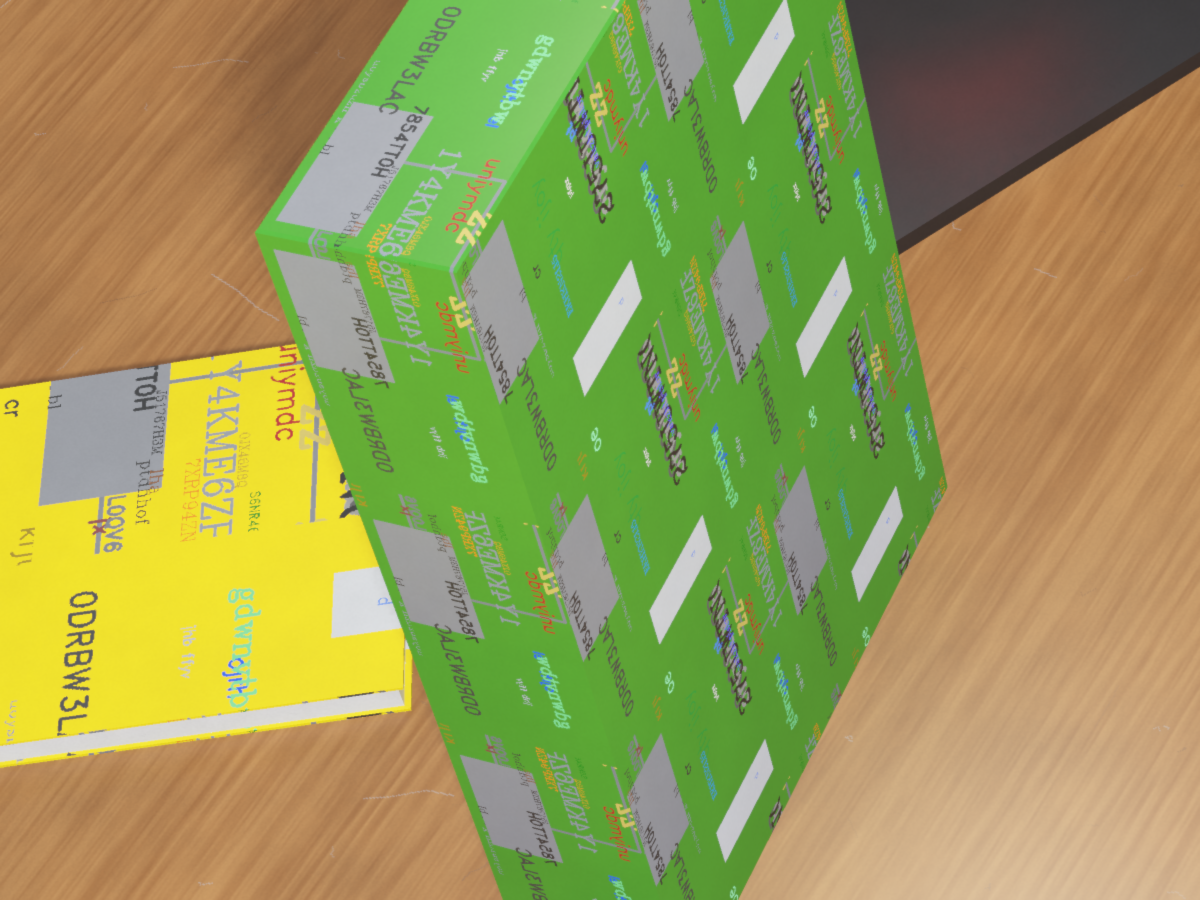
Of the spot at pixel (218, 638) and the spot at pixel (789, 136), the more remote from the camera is the spot at pixel (218, 638).
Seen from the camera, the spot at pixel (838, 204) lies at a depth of 3.7 feet.
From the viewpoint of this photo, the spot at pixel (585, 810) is 3.6 feet away.
